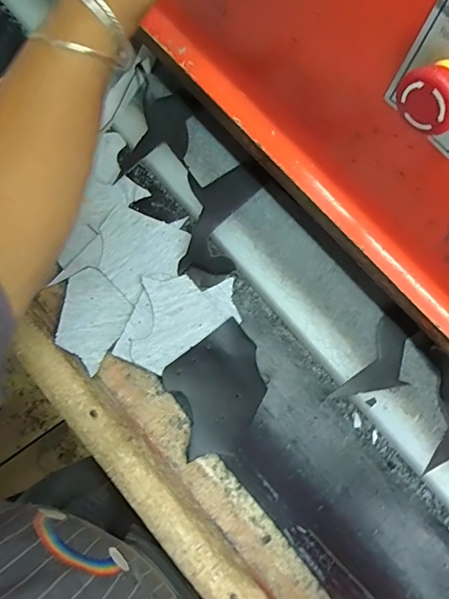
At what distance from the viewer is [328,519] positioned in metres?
0.422

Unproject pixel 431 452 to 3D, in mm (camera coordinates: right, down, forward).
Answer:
(202, 149, 416)

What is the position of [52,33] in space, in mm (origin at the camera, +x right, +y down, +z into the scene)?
(-107, -165, 265)

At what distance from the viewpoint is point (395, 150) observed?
12.26 inches

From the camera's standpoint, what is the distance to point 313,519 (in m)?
0.418

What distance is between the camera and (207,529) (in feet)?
1.281

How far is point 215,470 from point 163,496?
0.060m

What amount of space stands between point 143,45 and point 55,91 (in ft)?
0.912

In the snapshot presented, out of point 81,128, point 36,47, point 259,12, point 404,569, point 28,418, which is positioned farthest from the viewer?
point 28,418

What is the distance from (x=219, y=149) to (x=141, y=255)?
0.149 meters

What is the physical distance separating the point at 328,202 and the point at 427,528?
34.1 centimetres

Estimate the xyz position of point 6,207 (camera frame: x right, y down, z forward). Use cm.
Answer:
(-14.8, -6.2, 28.9)

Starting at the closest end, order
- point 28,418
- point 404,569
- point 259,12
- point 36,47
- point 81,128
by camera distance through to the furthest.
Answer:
point 36,47 → point 81,128 → point 259,12 → point 404,569 → point 28,418

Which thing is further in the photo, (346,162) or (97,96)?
(346,162)

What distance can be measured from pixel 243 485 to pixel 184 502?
0.203 ft

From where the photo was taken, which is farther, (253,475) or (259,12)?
(253,475)

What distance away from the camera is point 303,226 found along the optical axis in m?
0.464

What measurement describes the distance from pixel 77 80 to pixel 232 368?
30.0cm

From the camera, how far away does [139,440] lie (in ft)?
1.320

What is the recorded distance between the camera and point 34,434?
48.03 inches

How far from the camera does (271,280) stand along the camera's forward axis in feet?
1.473

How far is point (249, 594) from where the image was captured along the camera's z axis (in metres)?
0.372

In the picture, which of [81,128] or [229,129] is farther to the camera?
[229,129]
